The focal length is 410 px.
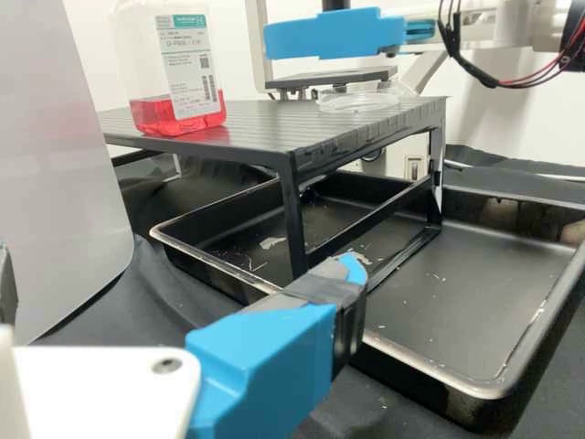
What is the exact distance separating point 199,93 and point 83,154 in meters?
0.126

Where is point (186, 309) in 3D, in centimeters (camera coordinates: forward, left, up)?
(37.4, 9.5, -8.1)

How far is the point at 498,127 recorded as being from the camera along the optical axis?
0.706 m

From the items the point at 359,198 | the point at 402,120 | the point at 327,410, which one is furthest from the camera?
the point at 359,198

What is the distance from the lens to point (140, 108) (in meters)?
0.397

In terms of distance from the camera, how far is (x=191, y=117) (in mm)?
389

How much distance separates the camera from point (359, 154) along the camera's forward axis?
319mm

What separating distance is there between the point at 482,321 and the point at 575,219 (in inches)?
6.17

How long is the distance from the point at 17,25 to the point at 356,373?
1.198 ft

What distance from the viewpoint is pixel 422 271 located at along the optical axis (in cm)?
39.3

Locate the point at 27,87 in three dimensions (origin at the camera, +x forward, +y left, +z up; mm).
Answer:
(334, 211, 108)

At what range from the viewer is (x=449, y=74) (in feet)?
2.431

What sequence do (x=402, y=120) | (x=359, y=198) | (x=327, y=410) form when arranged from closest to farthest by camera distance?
(x=327, y=410)
(x=402, y=120)
(x=359, y=198)

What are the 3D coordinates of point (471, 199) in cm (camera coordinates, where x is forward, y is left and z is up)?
(45.3, -19.9, 2.3)

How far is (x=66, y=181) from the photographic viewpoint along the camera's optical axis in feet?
1.235

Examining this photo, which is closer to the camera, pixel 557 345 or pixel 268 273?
pixel 557 345

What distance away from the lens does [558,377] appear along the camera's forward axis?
0.264 metres

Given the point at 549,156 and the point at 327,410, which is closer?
the point at 327,410

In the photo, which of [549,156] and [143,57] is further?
[549,156]

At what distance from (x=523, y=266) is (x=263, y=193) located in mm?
319

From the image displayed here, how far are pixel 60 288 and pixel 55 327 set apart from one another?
36 millimetres

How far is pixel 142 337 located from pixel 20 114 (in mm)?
204

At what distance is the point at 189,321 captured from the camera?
359 millimetres
